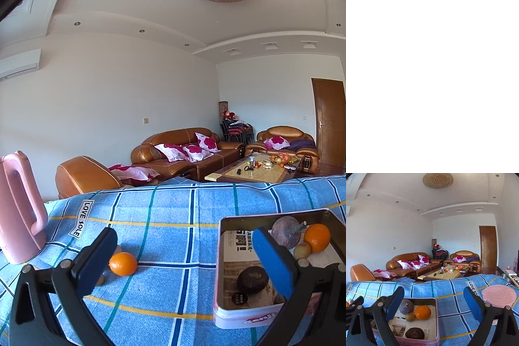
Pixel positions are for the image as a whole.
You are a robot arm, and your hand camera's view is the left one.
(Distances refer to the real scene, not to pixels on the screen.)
I'm wondering how far the point at (246, 236) is from the point at (260, 107). A rough figure will do.
approx. 4.2 m
which one is more distant the point at (110, 174) or the blue cloth @ (162, 212)
the point at (110, 174)
Give me the depth of the point at (260, 107). A rough figure will do.
approx. 3.5 m
What's the distance from my viewpoint to the point at (190, 142)? A rough figure will do.
approx. 2.9 m
farther from camera: the point at (154, 141) or the point at (309, 233)?
the point at (154, 141)
how far is it the blue cloth @ (162, 212) to the point at (190, 142)
A rough figure will do.
approx. 2.7 m
How far would I have to move to get from the point at (297, 79) to the point at (110, 174) in a straight line? A rough figure will do.
approx. 4.4 m
Is the camera more than 6 m away from the point at (297, 79)? True or false?
false
